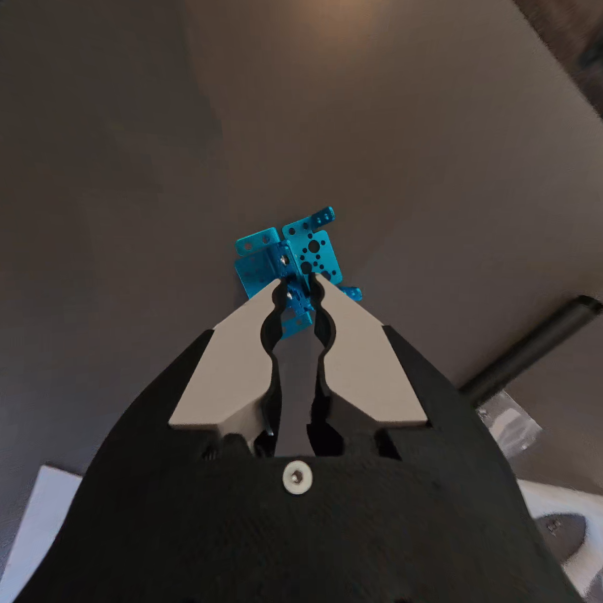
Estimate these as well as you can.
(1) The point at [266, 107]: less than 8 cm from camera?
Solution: no
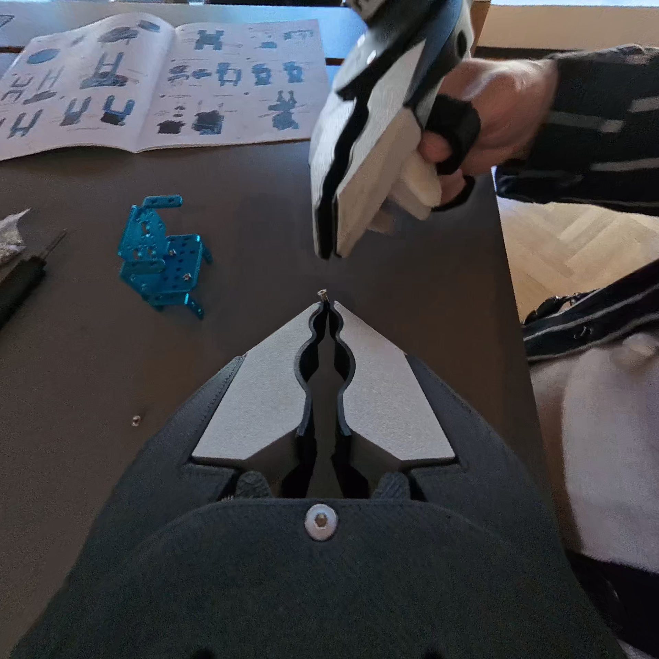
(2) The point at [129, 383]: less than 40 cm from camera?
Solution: yes
